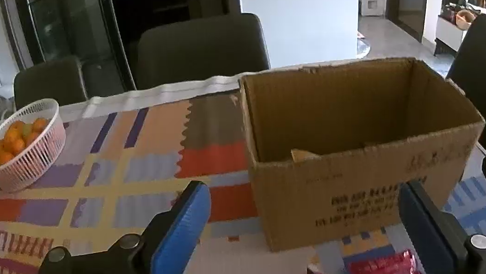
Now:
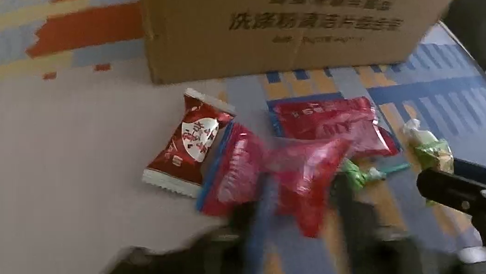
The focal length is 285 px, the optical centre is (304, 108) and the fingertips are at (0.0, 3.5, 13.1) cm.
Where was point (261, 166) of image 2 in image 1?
out of view
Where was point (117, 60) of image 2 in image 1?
[243, 233]
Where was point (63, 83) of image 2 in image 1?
[207, 248]
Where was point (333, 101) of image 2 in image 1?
[384, 258]
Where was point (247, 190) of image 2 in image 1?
out of view
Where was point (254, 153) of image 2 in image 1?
out of view
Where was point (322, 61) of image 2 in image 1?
[379, 224]
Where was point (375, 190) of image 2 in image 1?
out of view
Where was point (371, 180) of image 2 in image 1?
out of view
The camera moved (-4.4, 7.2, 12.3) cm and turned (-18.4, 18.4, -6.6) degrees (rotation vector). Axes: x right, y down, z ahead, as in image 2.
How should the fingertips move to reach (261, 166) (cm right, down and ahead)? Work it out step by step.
Same point in image 1: out of view, so can't triangulate
Depth by eye ≈ 14.1 cm
Right of the camera = (x - centre x) * depth / focal length = (261 - 304) * 14.1 / 285 = -2.1 cm
Down from the camera = (y - centre y) * depth / focal length = (166 - 108) * 14.1 / 285 = 2.9 cm
From the fingertips = (right, down, depth) - fingertips = (-2.1, 2.9, 14.1) - (0.0, 3.5, 13.1) = (-2.1, -0.6, 1.0) cm
Between the fingers? maybe
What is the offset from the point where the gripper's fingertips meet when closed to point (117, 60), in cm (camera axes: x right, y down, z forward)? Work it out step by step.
Same point in image 1: (243, 233)
Lens distortion: too large to triangulate
Depth by eye ≈ 18.3 cm
Right of the camera ≈ -14.4 cm
Down from the camera ≈ -3.7 cm
From the fingertips = (right, down, depth) - fingertips = (-14.4, -3.7, 18.3) - (0.0, 3.5, 13.1) = (-14.4, -7.2, 5.2) cm
Between the fingers? no
